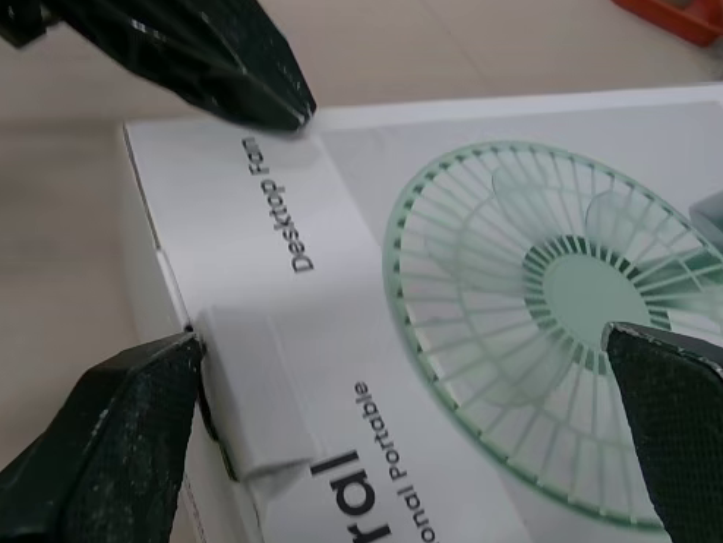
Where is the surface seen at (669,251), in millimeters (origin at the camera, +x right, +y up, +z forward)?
(82, 5, 153)

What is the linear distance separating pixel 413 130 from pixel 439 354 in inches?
2.58

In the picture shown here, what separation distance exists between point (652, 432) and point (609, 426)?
29 millimetres

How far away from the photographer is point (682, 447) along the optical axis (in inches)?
3.10

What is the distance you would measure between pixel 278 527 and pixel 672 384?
0.063 metres

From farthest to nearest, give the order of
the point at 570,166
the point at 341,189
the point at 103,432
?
the point at 570,166, the point at 341,189, the point at 103,432

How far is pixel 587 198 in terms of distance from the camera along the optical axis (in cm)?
15.7

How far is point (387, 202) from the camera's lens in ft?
0.447

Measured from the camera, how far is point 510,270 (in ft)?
0.440

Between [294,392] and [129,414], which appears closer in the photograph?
[129,414]

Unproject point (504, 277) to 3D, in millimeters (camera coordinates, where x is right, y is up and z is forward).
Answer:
(33, -1, 132)

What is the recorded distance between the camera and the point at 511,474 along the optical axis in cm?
10.5

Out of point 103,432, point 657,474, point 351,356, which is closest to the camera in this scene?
point 103,432

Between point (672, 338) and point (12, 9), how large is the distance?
0.159 m

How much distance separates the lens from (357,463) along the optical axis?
99 mm

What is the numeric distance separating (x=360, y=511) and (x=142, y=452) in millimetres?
39

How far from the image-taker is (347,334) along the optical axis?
0.372 feet

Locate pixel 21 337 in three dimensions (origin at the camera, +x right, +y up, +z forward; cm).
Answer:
(-11.5, -2.2, 19.4)

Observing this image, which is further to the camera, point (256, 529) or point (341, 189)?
point (341, 189)

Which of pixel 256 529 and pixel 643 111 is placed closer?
pixel 256 529

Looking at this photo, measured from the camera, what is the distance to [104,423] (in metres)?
0.065

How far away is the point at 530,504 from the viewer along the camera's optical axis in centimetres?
10.3

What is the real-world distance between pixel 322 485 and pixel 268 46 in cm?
9.8
